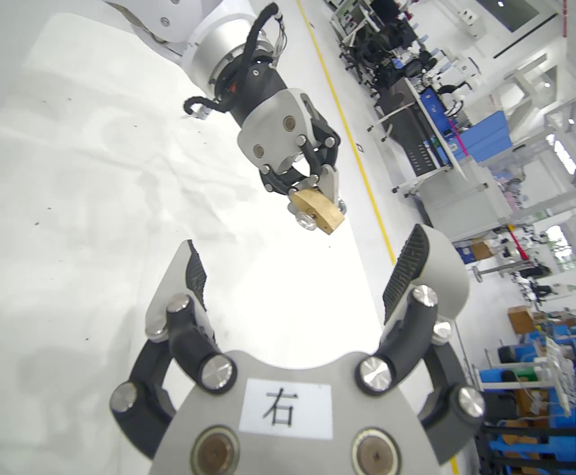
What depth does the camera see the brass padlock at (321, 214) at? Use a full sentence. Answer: The distance between the lens and the brass padlock at (321, 214) is 18 cm.
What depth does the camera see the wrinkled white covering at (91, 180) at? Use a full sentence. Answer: The distance between the lens and the wrinkled white covering at (91, 180) is 25 cm.
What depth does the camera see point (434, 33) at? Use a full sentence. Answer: The distance between the lens and point (434, 33) is 474 cm.
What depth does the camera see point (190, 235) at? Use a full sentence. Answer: The distance between the lens and point (190, 235) is 30 cm.
